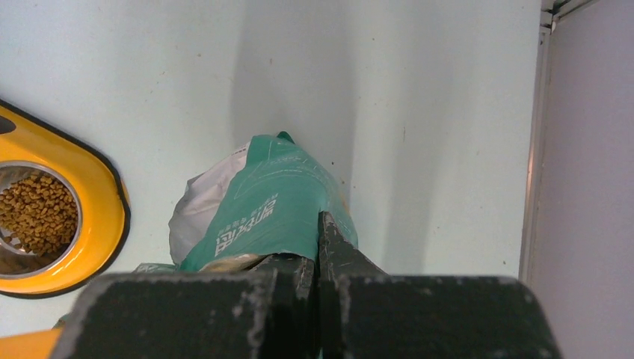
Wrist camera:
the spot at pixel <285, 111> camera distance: 49.4 cm.
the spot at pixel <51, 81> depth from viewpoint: 43.1 cm.
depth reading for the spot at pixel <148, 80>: 45.5 cm.
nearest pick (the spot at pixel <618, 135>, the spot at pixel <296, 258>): The spot at pixel <296, 258>.
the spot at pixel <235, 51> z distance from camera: 48.1 cm.
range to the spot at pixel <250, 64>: 48.5 cm.
